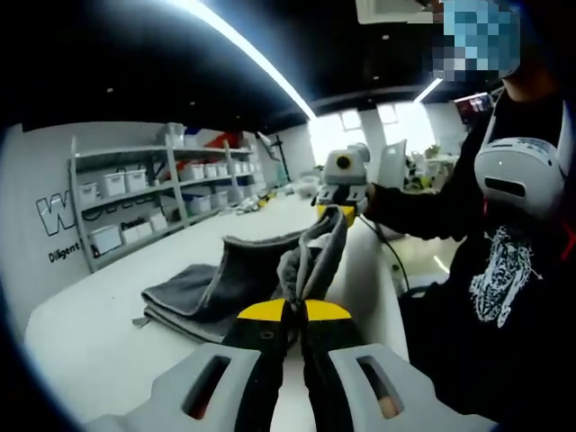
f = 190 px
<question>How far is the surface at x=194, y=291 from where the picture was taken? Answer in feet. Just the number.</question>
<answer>0.8</answer>
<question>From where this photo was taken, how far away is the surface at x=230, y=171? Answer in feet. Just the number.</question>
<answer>12.0</answer>
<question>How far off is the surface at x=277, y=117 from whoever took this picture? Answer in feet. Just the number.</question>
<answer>16.3</answer>
